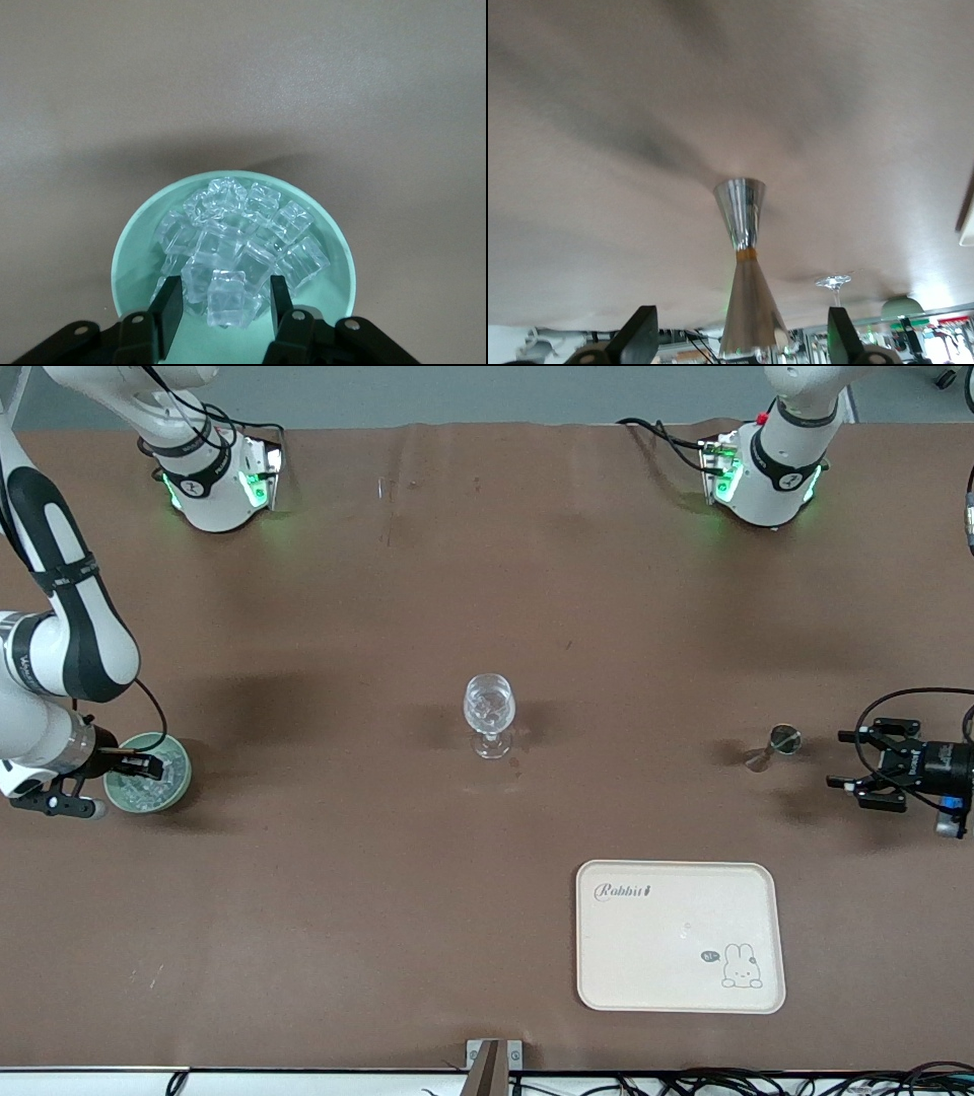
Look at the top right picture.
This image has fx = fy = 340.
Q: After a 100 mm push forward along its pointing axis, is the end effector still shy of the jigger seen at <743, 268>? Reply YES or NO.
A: NO
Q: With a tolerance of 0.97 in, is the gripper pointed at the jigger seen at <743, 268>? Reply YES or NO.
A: YES
